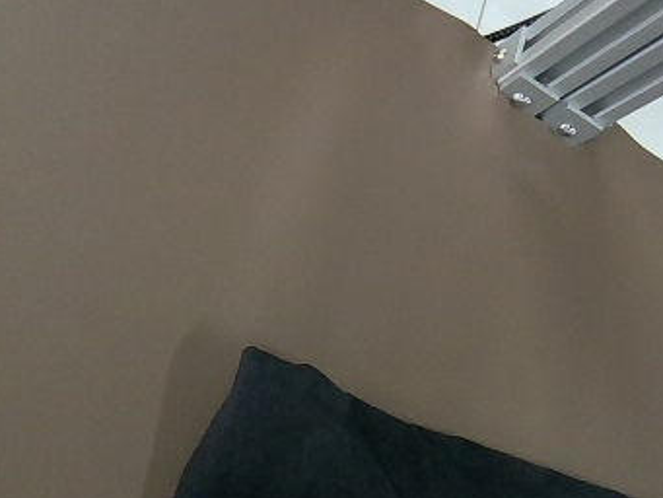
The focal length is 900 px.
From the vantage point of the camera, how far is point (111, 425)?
0.336m

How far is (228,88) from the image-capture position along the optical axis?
40.6 cm

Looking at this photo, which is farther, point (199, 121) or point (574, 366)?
point (574, 366)

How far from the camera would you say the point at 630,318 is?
0.487 m

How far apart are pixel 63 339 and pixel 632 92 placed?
299 mm

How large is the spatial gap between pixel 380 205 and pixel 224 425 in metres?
0.132

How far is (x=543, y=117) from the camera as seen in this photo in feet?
1.603

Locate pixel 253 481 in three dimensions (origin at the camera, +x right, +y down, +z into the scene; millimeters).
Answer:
(-30, 90, 351)

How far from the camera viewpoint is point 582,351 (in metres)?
0.461

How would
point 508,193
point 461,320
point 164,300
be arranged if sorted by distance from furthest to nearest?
point 508,193 > point 461,320 > point 164,300

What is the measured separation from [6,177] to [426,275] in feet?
0.617

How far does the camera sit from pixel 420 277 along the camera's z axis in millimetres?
426

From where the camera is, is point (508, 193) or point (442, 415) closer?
point (442, 415)

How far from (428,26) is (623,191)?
14.9cm

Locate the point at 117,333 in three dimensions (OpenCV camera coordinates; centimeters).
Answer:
(-8.1, 3.2, 34.9)

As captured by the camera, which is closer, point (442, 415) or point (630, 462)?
point (442, 415)

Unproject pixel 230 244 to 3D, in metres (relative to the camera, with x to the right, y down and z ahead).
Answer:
(-0.042, -0.002, 0.384)

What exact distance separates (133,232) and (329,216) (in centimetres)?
9.1

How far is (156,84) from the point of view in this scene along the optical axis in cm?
38.9

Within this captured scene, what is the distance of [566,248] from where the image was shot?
1.569 ft

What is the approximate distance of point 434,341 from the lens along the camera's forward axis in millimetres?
418

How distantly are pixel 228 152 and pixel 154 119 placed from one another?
3.4cm

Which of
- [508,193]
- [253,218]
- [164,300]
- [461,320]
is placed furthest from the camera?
[508,193]
